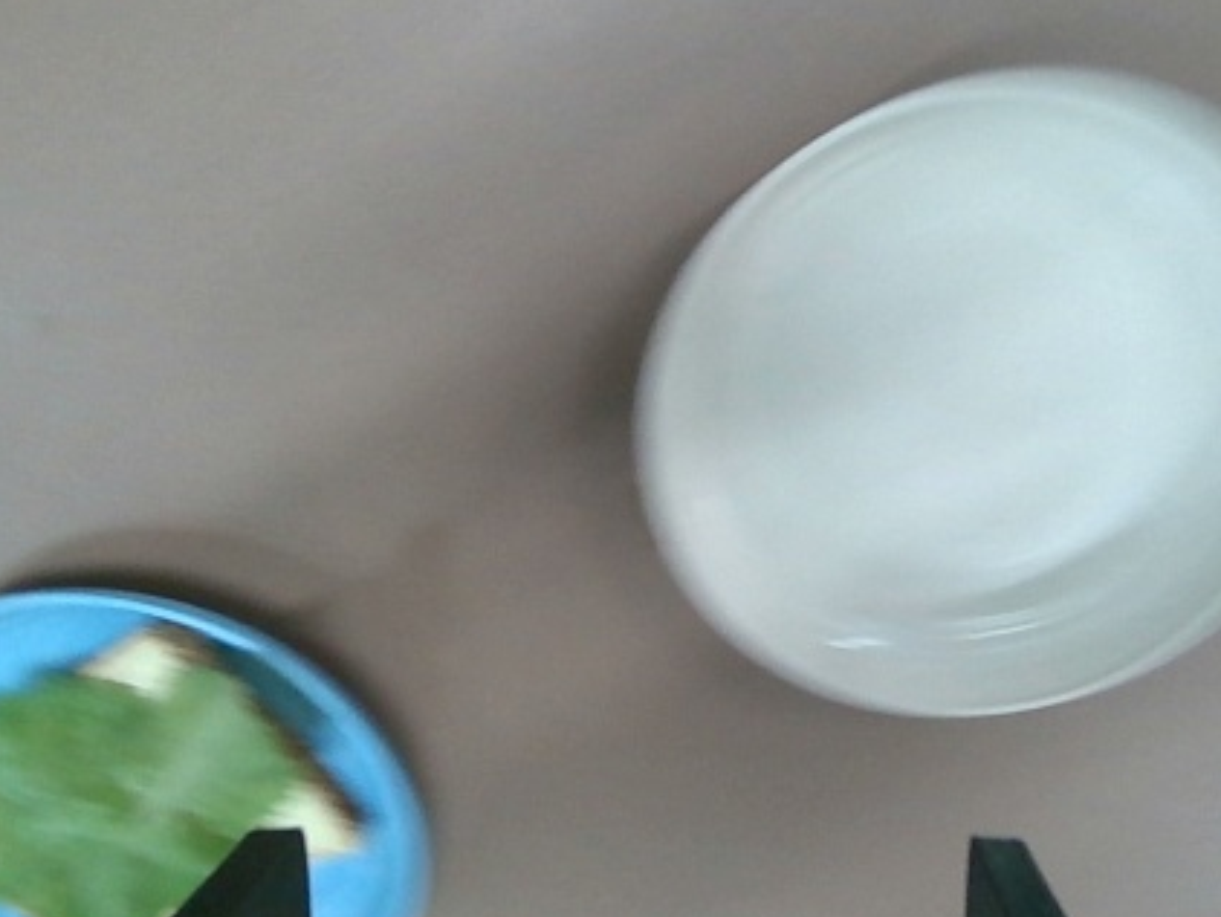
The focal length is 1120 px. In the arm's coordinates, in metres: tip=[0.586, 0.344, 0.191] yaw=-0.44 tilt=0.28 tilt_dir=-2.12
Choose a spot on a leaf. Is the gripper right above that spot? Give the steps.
Leaf: at (88, 796)
Spot straight below the gripper: (696, 416)
Error right in the image ~ -0.208 m
Error up in the image ~ -0.131 m
Image right, in the arm's axes = (cos(yaw), sin(yaw)) = (cos(-0.44), sin(-0.44)) = (0.905, -0.426)
Image up, in the arm's axes = (-sin(yaw), cos(yaw)) = (0.426, 0.905)
Move = error right * image right + error up * image up = -0.208 * (0.905, -0.426) + (-0.131) * (0.426, 0.905) = (-0.244, -0.030) m
Target = tip + move = (0.586, 0.344) + (-0.244, -0.030) = (0.342, 0.314) m
Distance to move = sqrt((-0.244)**2 + (-0.030)**2) = 0.246 m
Lined up (within 0.02 m)? 0.246 >= 0.02, so no
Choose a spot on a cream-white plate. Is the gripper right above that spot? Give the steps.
Cream-white plate: at (999, 383)
Spot straight below the gripper: (696, 416)
Error right in the image ~ 0.091 m
Error up in the image ~ 0.005 m
Image right, in the arm's axes = (cos(yaw), sin(yaw)) = (cos(-0.44), sin(-0.44)) = (0.905, -0.426)
Image up, in the arm's axes = (-sin(yaw), cos(yaw)) = (0.426, 0.905)
Move = error right * image right + error up * image up = 0.091 * (0.905, -0.426) + 0.005 * (0.426, 0.905) = (0.084, -0.034) m
Target = tip + move = (0.586, 0.344) + (0.084, -0.034) = (0.670, 0.310) m
Distance to move = sqrt(0.084**2 + (-0.034)**2) = 0.091 m
Lined up (within 0.02 m)? 0.091 >= 0.02, so no
